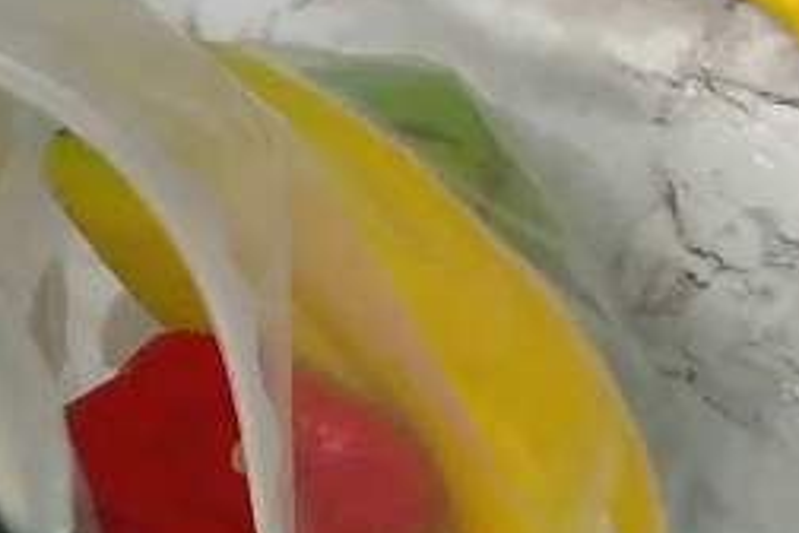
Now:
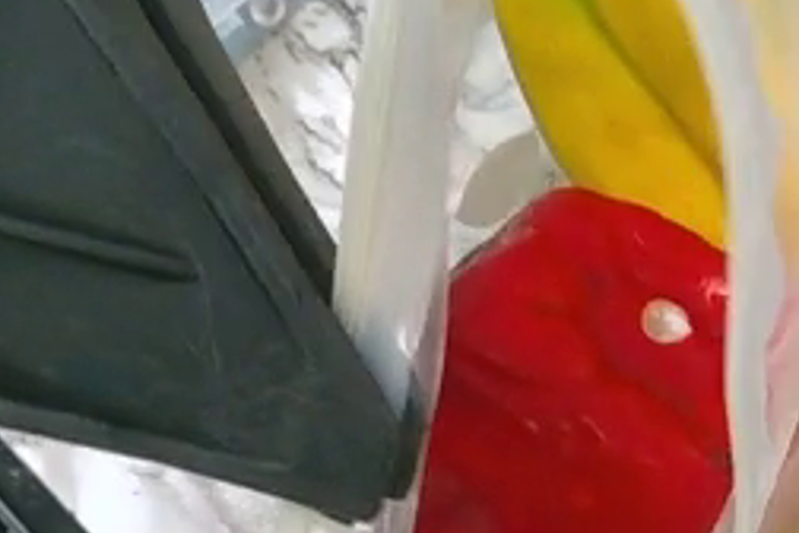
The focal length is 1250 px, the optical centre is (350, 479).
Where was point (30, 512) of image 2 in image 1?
out of view
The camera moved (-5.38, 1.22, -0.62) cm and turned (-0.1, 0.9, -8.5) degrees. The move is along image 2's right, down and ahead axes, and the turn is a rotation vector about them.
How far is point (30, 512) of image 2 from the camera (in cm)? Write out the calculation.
Match in image 1: out of view, so can't triangulate
Estimated depth ~ 47.1 cm
